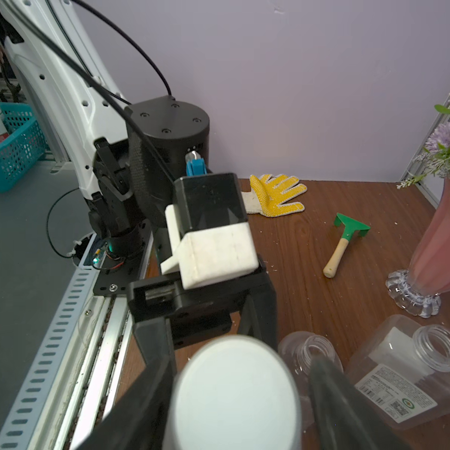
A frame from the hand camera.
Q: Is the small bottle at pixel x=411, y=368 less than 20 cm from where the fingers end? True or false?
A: false
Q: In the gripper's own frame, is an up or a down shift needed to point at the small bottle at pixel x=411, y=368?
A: down
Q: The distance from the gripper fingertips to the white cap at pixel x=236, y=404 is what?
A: roughly 2.5 cm
